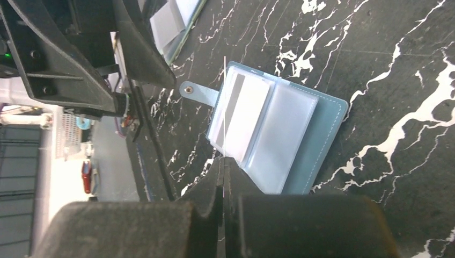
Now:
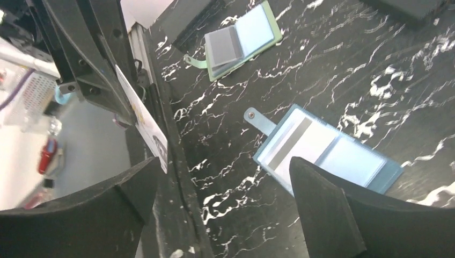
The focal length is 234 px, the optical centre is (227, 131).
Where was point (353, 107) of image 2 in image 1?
[287, 39]
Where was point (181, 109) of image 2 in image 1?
[154, 104]
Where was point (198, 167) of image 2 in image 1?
[172, 160]
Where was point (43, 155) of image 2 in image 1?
[83, 177]
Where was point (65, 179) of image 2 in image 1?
[103, 193]
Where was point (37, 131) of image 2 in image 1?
[78, 158]
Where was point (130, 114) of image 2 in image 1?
moved
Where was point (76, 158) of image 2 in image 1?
[105, 174]
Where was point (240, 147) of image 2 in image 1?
[197, 128]
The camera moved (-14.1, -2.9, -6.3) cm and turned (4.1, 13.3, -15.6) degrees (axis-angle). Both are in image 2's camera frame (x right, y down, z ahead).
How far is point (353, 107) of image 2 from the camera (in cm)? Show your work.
In image 1: (287, 39)
Lens distortion: small
Corrected for the turn = (287, 39) rotated by (-4.1, -13.3, 15.6) degrees = (250, 72)
Shift in x = 250 - 353 = -103 px
Pixels from centre = 250 - 227 = 23 px
Depth = (focal length * move right - pixels from centre * move ahead) / shift = (234 * (-14.1) - 23 * (-6.3)) / (-103) = (-3299.4 - (-144.9)) / (-103) = -3154.5 / (-103) = 30.6 cm
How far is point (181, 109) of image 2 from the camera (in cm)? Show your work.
In image 1: (154, 104)
Lens distortion: small
Corrected for the turn = (154, 104) rotated by (-4.1, -13.3, 15.6) degrees = (99, 91)
Shift in x = 99 - 181 = -82 px
Pixels from centre = 99 - 227 = -128 px
Depth = (focal length * move right - pixels from centre * move ahead) / shift = (234 * (-14.1) - (-128) * (-6.3)) / (-82) = (-3299.4 - 806.4) / (-82) = -4105.8 / (-82) = 50.1 cm
